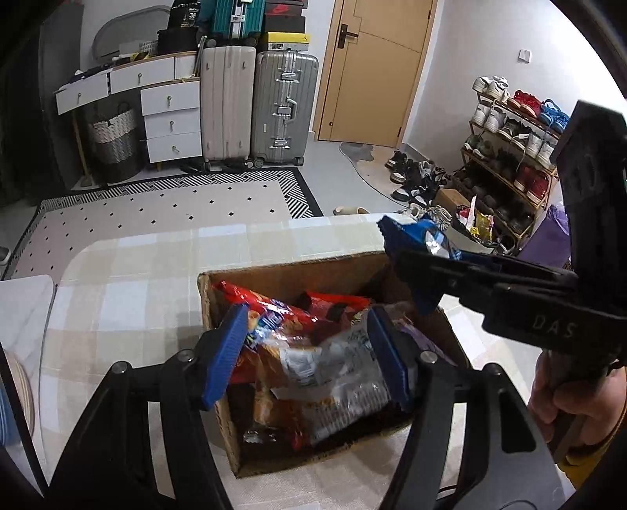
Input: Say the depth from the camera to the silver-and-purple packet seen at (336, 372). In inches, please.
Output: 6.6 inches
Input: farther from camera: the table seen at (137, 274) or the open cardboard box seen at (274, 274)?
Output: the table
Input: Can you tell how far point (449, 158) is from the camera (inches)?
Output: 82.3 inches
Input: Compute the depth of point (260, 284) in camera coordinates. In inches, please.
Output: 9.4 inches
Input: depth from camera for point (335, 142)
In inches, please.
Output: 99.6 inches
